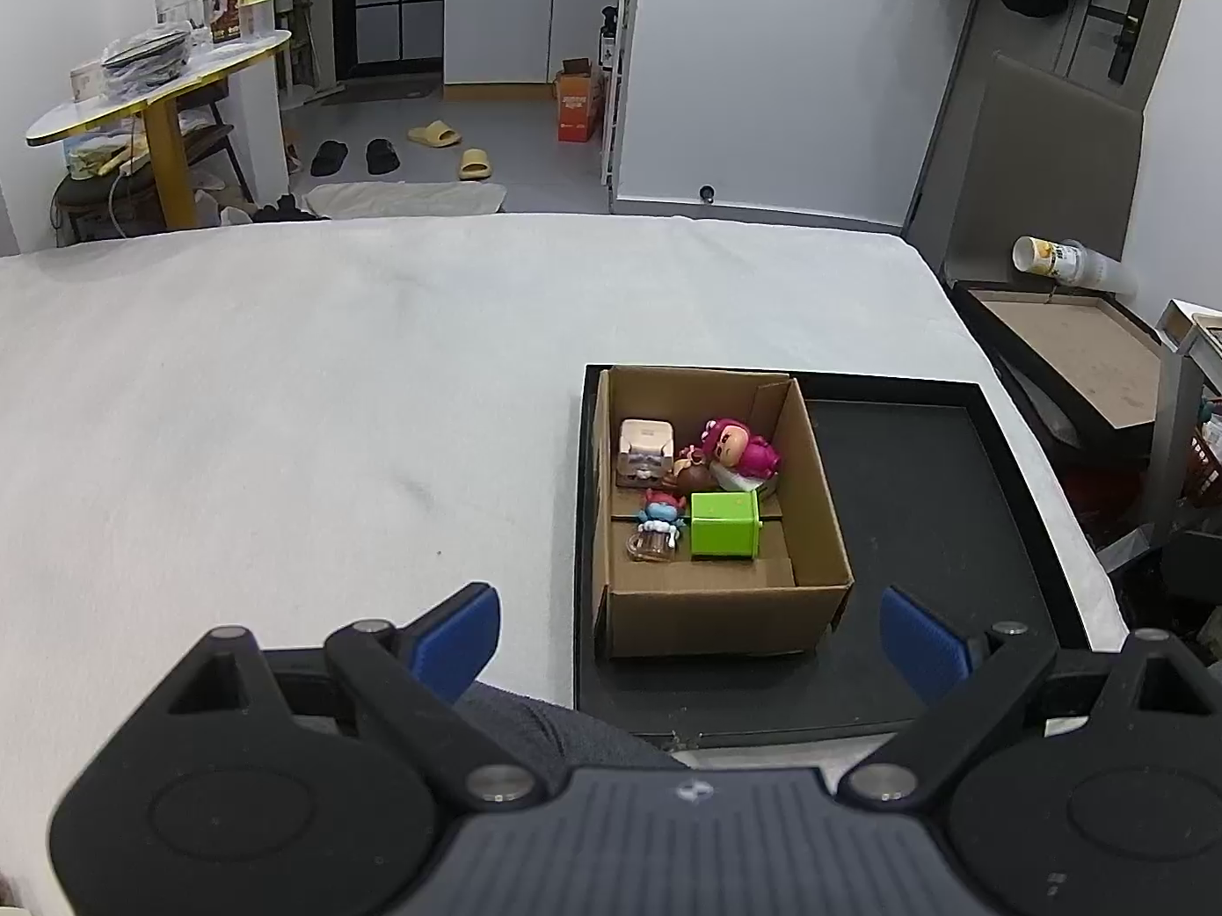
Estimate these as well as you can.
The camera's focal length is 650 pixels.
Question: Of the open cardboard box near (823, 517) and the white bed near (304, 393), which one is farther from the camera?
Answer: white bed

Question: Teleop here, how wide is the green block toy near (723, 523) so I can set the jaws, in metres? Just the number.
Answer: 0.054

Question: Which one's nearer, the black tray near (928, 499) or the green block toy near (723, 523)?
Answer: green block toy

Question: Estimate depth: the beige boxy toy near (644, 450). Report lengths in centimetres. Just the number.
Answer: 51.5

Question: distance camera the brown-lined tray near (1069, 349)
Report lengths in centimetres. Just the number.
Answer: 87.7

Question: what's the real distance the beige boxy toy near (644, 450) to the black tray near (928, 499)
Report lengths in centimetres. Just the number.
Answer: 27.8

